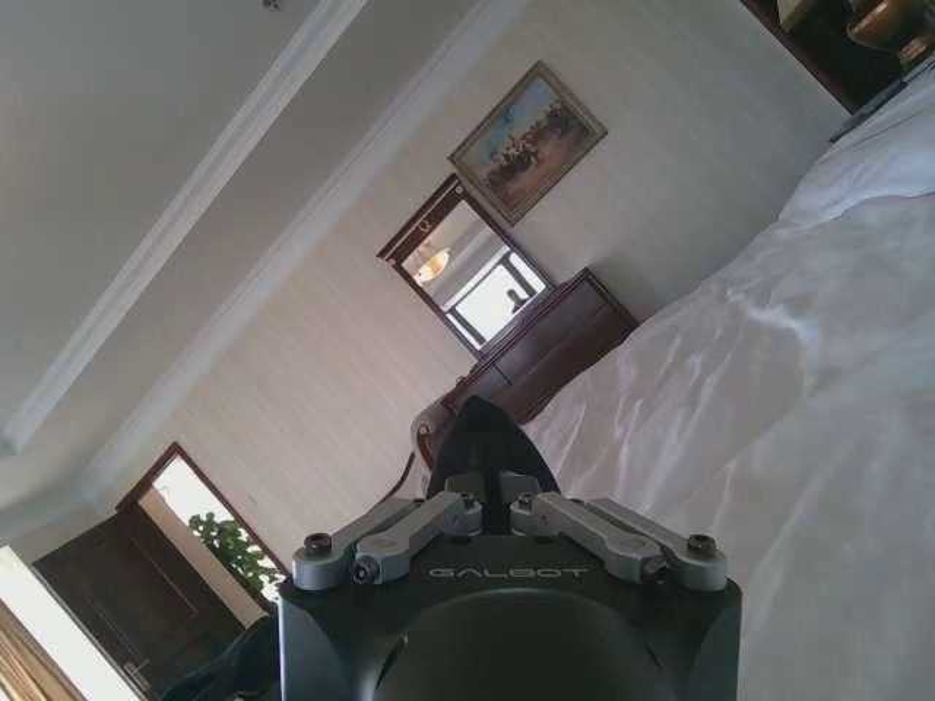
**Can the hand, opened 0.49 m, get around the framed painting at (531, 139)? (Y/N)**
N

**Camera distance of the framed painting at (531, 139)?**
It's roughly 3.42 m from the lens.

